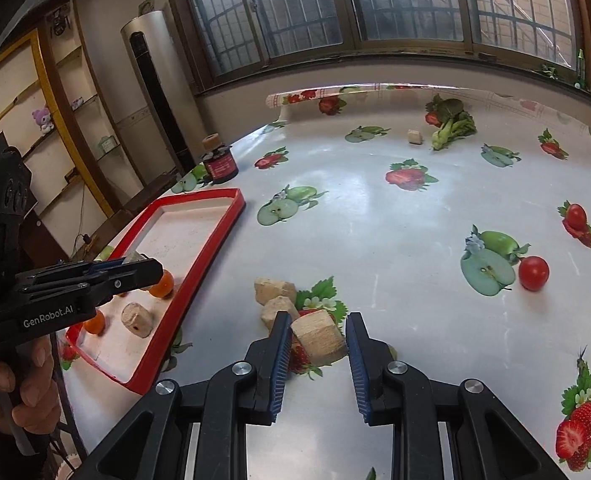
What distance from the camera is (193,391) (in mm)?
67

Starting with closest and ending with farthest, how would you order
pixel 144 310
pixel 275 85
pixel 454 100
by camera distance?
pixel 144 310
pixel 454 100
pixel 275 85

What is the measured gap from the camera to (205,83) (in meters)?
1.80

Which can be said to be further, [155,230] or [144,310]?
[155,230]

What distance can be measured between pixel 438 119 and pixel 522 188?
26.2 cm

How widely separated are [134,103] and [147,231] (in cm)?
207.5

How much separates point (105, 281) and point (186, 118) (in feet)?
6.66

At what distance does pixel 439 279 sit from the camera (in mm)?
207

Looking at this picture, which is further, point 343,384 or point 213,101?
point 213,101

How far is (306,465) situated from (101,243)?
2019mm

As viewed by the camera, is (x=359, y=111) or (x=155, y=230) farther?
(x=359, y=111)

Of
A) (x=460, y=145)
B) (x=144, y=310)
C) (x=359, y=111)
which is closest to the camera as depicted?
(x=144, y=310)

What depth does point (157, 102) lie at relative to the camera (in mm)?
1544

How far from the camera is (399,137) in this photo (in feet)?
1.44

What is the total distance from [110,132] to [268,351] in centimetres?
224.6

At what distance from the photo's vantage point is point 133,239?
38.9cm

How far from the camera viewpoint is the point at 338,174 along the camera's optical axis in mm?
380

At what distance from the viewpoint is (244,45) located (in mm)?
1589

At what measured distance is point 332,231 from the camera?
29.1 centimetres

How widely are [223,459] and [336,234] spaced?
259mm

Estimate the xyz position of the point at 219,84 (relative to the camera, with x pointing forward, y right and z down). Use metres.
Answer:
(1.827, -0.663, -1.307)

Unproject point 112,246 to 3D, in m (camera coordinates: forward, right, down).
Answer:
(0.401, -0.348, 0.006)

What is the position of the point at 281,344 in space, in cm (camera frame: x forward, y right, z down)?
(9.1, -0.6, 3.9)
